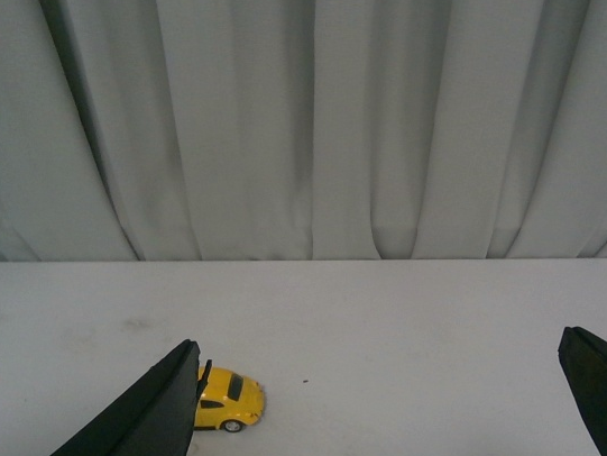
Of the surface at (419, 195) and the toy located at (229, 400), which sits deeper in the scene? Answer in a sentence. Ranking the surface at (419, 195) and the toy located at (229, 400) by depth, the farther comes out as the surface at (419, 195).
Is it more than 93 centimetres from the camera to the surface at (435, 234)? Nope
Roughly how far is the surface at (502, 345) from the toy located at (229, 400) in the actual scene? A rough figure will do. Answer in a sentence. Measured point to point, the surface at (502, 345) and the toy located at (229, 400) are 27 centimetres apart.
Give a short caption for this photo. Yellow toy car on a white table
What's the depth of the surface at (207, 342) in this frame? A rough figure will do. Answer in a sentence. Measured from the camera, the surface at (207, 342) is 47 centimetres away.
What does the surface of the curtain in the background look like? It is plain grey fabric hanging in vertical folds.
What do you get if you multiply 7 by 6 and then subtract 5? You get 37.
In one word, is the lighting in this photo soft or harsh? Soft
